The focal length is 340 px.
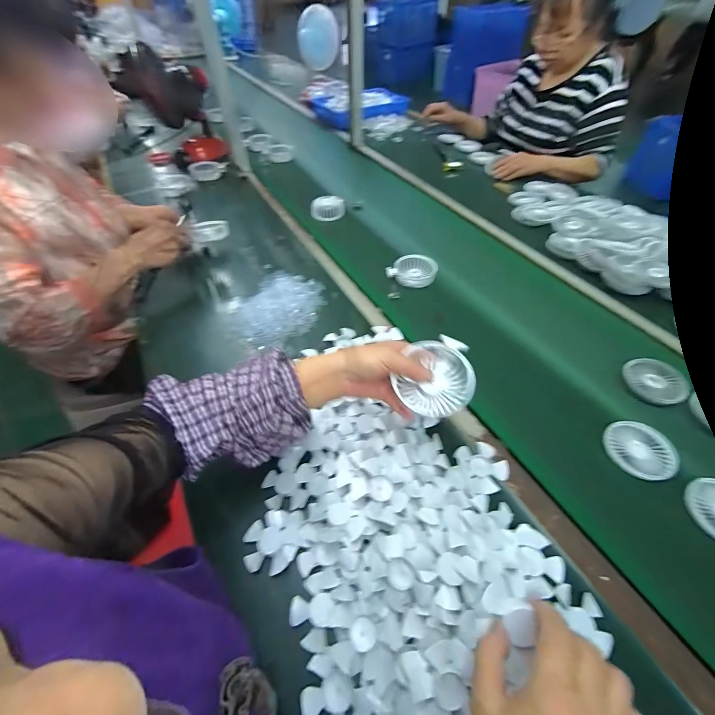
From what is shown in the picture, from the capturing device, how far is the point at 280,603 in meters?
0.414

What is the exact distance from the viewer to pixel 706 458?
0.499m

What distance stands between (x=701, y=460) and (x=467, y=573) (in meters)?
0.419

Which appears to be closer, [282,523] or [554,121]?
[282,523]

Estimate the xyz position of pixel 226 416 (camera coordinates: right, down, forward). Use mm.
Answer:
(-144, 64, 369)

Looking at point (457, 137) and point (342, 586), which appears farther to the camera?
point (457, 137)

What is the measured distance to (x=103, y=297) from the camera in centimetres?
64.0

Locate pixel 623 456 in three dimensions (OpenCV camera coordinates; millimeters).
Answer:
(395, 147, 500)

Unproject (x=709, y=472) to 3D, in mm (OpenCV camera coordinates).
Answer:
(506, 166, 485)

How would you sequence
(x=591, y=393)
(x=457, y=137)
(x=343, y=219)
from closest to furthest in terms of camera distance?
(x=591, y=393)
(x=343, y=219)
(x=457, y=137)

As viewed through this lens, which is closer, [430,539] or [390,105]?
[430,539]

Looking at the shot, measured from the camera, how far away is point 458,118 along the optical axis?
1389 millimetres

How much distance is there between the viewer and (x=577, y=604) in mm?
374

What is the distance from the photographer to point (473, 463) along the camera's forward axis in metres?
0.485

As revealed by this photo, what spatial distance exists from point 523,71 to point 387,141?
555 mm

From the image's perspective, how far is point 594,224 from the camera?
840mm

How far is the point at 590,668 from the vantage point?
8.85 inches

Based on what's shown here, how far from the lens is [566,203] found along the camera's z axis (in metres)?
0.980

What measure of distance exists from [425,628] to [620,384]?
507 mm

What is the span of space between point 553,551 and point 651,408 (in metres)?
0.320

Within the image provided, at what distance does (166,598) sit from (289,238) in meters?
0.799

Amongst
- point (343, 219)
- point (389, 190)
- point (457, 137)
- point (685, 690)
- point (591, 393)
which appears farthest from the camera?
point (457, 137)

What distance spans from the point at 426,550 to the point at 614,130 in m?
1.484
